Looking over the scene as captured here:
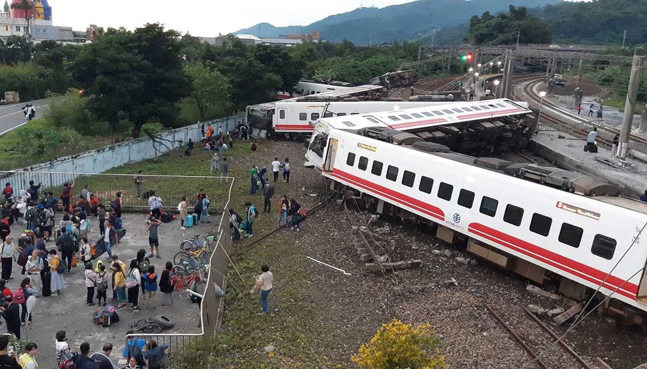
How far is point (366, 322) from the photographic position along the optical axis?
1215 centimetres

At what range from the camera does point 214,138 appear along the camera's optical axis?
1264 inches

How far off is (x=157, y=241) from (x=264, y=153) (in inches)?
604

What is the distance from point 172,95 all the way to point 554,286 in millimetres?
23768

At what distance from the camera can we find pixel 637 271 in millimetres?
10906

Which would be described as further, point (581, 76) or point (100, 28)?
point (581, 76)

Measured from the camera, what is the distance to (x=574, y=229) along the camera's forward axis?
12180 millimetres

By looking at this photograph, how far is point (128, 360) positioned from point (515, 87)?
2053 inches

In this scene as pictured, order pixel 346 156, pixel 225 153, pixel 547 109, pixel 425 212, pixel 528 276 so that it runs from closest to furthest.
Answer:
pixel 528 276 → pixel 425 212 → pixel 346 156 → pixel 225 153 → pixel 547 109

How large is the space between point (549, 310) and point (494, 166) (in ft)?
14.3

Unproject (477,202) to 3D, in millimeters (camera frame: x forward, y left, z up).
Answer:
(14570, -4205, -483)

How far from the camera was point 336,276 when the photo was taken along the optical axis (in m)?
14.5

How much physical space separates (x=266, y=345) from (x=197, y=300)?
2518mm

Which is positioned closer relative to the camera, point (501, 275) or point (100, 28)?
point (501, 275)

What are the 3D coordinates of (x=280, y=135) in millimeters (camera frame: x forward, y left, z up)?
(34094, 2731, 3135)

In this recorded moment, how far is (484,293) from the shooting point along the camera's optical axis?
1340 cm

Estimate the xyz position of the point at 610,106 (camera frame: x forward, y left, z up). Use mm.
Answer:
(45688, -24575, 6712)

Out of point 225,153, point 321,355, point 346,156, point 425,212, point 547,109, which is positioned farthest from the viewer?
point 547,109

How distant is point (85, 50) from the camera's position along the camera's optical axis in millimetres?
27656

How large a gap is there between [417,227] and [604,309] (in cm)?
675

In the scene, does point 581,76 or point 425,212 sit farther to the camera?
point 581,76

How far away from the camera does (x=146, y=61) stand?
28688 millimetres

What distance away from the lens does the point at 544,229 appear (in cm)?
1282
